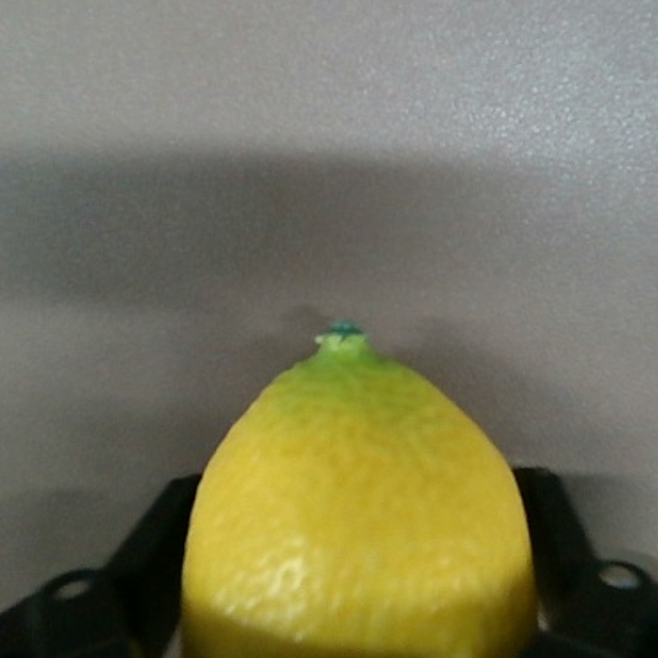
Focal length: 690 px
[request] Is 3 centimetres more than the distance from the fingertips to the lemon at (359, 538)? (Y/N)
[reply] N.
